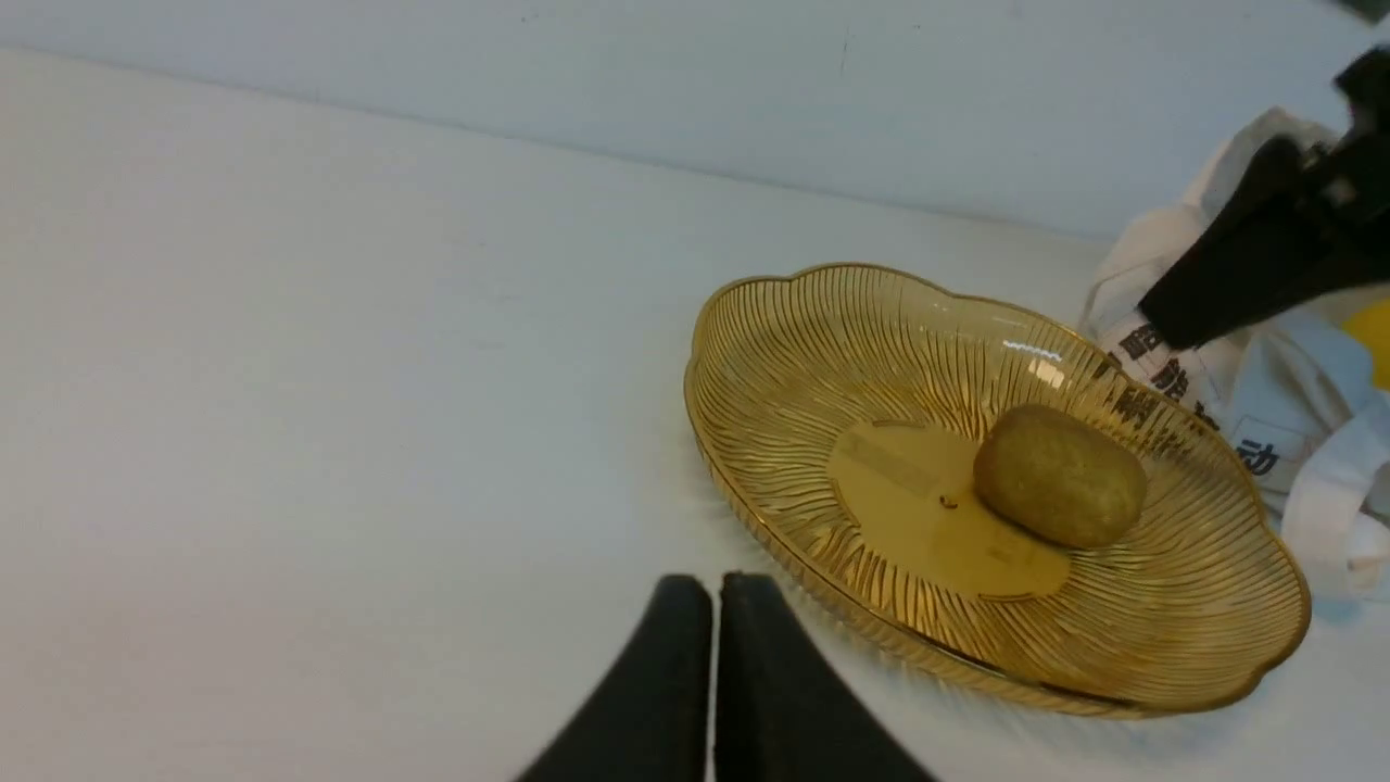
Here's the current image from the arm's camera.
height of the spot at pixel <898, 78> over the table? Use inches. 3.3
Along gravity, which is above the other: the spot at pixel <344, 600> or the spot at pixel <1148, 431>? spot at pixel <1148, 431>
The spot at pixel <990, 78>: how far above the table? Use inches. 3.8
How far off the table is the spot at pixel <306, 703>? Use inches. 0.0
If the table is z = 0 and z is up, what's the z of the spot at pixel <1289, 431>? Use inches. 1.9
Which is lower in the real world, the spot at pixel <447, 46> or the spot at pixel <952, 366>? spot at pixel <952, 366>
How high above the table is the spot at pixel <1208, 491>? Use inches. 1.2
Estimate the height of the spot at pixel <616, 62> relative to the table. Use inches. 2.1
